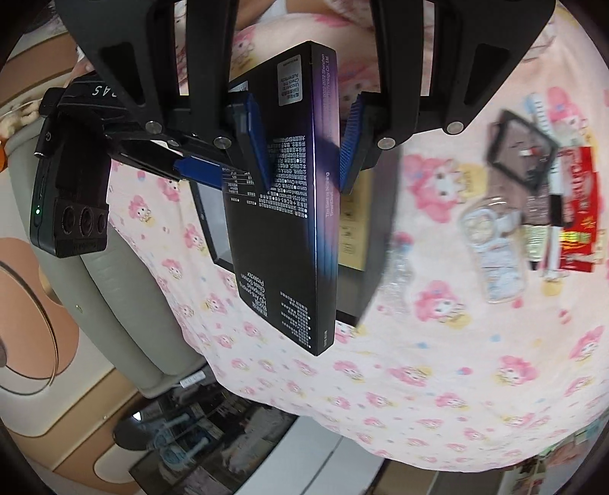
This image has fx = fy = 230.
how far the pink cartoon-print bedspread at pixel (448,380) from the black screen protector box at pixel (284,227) The pink cartoon-print bedspread at pixel (448,380) and the black screen protector box at pixel (284,227) are 48.9 cm apart.
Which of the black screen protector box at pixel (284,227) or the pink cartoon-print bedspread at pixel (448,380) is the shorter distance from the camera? In this photo, of the black screen protector box at pixel (284,227) and the pink cartoon-print bedspread at pixel (448,380), the one closer to the camera is the black screen protector box.
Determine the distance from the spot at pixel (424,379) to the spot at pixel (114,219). The estimated distance from the spot at pixel (114,219) to the spot at pixel (424,379) is 98.6 cm.
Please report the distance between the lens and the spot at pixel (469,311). The spot at pixel (469,311) is at a depth of 28.7 cm.
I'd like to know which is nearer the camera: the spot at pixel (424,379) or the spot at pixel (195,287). Of the spot at pixel (195,287) and the spot at pixel (424,379), the one nearer the lens is the spot at pixel (424,379).
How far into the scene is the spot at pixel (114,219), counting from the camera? The spot at pixel (114,219) is at a depth of 58.0 cm.
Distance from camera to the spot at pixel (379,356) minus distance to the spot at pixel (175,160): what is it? Along the optical axis, the spot at pixel (379,356) is offset behind the spot at pixel (175,160) by 27.8 cm.
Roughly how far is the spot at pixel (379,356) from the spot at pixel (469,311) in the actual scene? The estimated distance from the spot at pixel (469,311) to the spot at pixel (379,356) is 22.6 cm.
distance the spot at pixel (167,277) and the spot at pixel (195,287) The distance separating the spot at pixel (167,277) and the spot at pixel (195,287) is roughly 11.1 cm.
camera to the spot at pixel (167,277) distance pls From the viewpoint of this photo, the spot at pixel (167,277) is 69.3 cm away.
